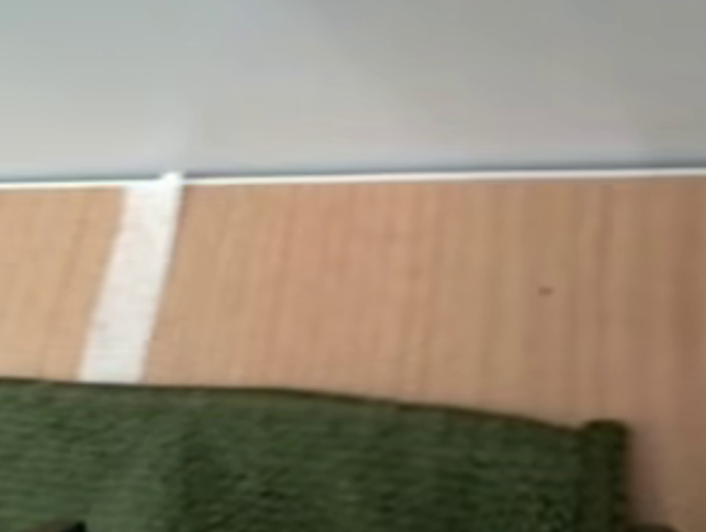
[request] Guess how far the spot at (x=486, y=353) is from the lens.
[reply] approximately 138 mm
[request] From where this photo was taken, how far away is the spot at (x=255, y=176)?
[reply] approximately 168 mm
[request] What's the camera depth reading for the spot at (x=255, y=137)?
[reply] approximately 153 mm
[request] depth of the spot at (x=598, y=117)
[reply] approximately 128 mm
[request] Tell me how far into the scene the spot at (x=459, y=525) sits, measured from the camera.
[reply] approximately 128 mm
